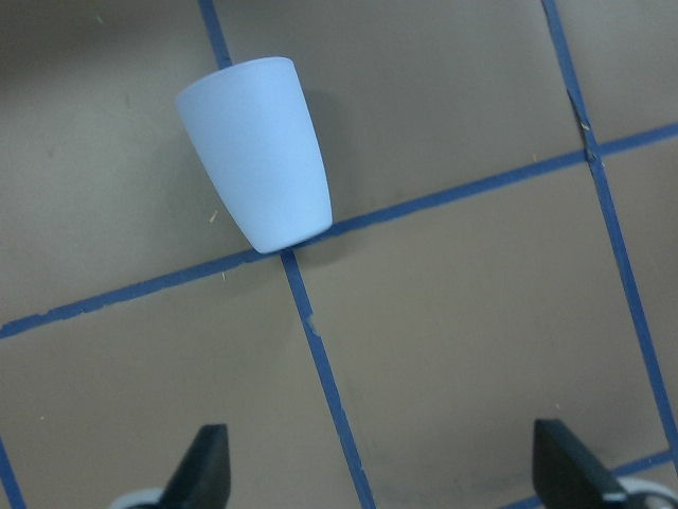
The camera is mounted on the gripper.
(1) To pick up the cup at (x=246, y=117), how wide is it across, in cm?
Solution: about 6.8 cm
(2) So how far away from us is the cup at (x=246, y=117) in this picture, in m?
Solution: about 0.282 m
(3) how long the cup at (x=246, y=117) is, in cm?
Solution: about 10.7 cm
